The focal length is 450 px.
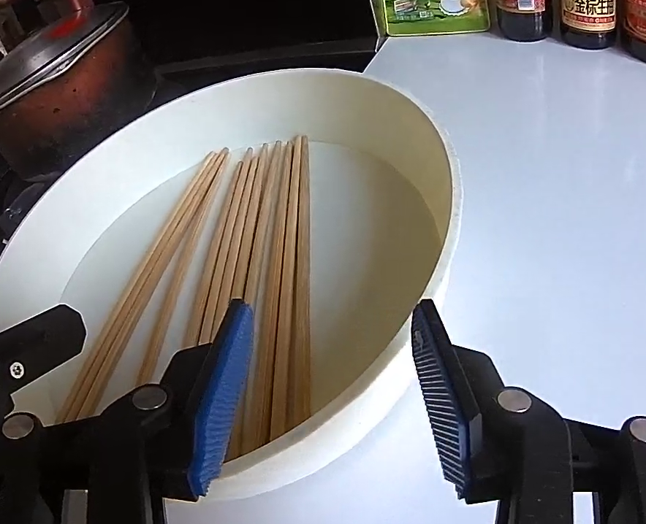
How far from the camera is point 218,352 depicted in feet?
0.32

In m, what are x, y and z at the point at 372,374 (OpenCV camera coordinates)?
(0.015, 0.035, 0.135)

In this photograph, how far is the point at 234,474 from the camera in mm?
125

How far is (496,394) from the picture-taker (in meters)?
0.08

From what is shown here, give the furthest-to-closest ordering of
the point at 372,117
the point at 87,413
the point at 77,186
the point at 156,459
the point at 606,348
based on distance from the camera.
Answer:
1. the point at 77,186
2. the point at 372,117
3. the point at 87,413
4. the point at 606,348
5. the point at 156,459

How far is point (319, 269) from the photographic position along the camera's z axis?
24.6 centimetres

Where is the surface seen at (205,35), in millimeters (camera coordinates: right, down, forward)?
(-167, -314, 557)

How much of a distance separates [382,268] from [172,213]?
6.50 inches

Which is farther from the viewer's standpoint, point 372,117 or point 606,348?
point 372,117

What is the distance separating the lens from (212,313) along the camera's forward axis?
0.792 feet

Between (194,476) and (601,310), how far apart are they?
0.22 metres

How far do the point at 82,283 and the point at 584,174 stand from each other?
36.6 cm

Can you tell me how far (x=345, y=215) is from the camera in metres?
0.27

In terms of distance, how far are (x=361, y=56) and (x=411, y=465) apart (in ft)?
1.41

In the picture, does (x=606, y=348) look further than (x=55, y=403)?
No

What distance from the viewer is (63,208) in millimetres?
298

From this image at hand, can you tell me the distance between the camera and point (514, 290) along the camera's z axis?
23.2cm

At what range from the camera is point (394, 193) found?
26.8 cm

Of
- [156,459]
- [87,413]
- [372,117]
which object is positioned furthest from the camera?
[372,117]

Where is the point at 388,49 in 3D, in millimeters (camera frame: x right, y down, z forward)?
(75, -240, 467)

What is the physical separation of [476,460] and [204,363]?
5.9 centimetres

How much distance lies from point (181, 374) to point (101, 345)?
0.19 m

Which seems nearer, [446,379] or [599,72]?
[446,379]
